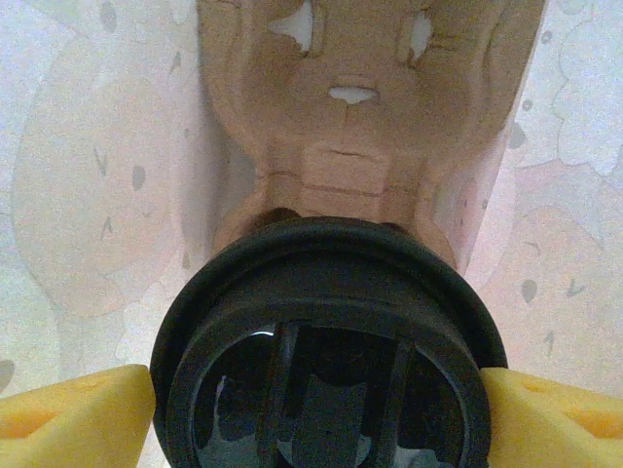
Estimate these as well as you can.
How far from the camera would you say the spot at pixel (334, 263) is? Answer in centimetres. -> Around 9.2cm.
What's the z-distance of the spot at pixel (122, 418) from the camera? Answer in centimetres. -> Depth: 8.0cm.
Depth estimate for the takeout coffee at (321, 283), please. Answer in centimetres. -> About 8.4cm.
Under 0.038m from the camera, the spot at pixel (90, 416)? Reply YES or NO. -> NO
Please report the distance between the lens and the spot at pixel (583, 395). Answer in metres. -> Estimated at 0.074m.
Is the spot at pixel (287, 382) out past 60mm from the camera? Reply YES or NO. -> YES
